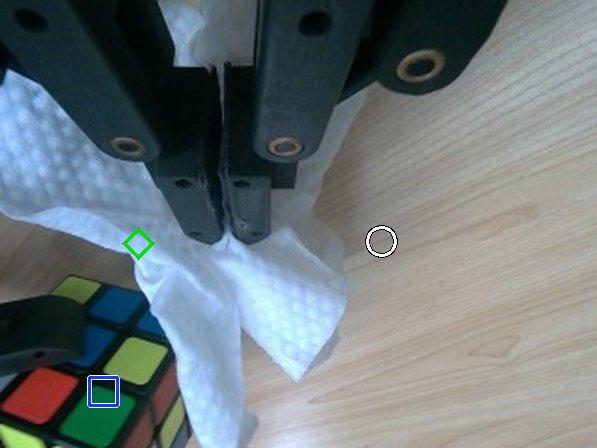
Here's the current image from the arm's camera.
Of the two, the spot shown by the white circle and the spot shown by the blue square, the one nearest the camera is the spot shown by the blue square.
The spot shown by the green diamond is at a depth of 10 cm.
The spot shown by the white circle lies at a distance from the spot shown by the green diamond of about 9 cm.
